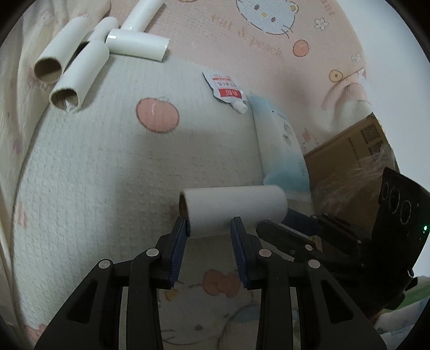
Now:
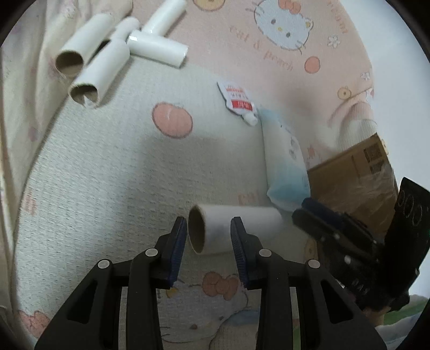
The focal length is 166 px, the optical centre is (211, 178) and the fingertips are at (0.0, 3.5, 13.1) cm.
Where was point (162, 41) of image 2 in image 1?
[142, 37]
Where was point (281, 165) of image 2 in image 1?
[276, 152]
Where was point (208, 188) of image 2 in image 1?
[200, 182]
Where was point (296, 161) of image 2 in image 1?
[291, 147]
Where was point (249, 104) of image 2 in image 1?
[237, 91]
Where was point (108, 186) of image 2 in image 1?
[95, 191]
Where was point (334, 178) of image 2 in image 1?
[332, 161]
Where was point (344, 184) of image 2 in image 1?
[343, 167]
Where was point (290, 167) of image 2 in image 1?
[285, 153]
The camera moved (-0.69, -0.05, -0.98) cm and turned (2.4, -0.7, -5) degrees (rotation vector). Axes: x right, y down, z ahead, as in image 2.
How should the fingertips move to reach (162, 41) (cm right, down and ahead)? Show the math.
In image 1: (142, 37)
Lens distortion: too large to triangulate
Estimated depth ≈ 17.7 cm
Right of the camera ≈ -7.4 cm
Down from the camera ≈ -20.6 cm
From the fingertips = (right, down, depth) − fingertips = (-7.4, -20.6, 17.7) − (0.0, 3.5, 13.1) = (-7.4, -24.1, 4.6) cm
Would closing now pinch that exact spot? no
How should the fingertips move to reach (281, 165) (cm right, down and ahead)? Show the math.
In image 1: (276, 152)
Lens distortion: small
Without the rotation = (276, 152) rotated by (-2.4, 0.7, 5) degrees = (280, 165)
Disparity in x = 280 − 281 = -1 px, too small to triangulate
Estimated depth ≈ 22.2 cm
Right of the camera ≈ 9.9 cm
Down from the camera ≈ -1.9 cm
From the fingertips = (right, down, depth) − fingertips = (9.9, -1.9, 22.2) − (0.0, 3.5, 13.1) = (9.9, -5.4, 9.1) cm
Would closing now pinch that exact spot? no
